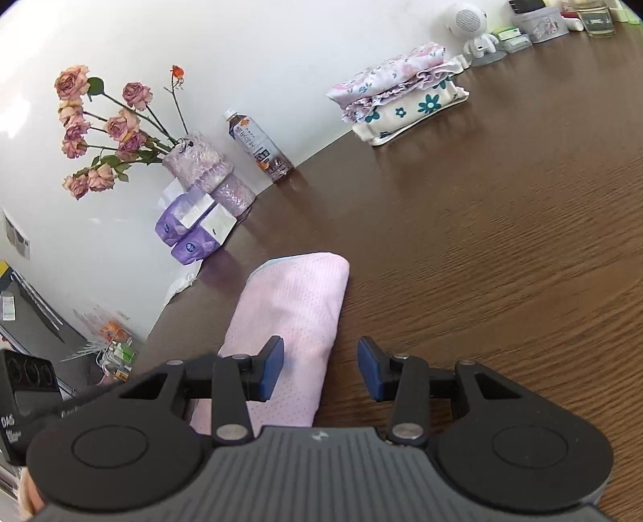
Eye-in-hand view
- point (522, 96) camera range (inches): 9.7
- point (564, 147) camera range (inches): 6.3
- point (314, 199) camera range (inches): 16.7
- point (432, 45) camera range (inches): 11.8
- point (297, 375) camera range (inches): 5.8
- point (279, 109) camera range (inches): 24.1
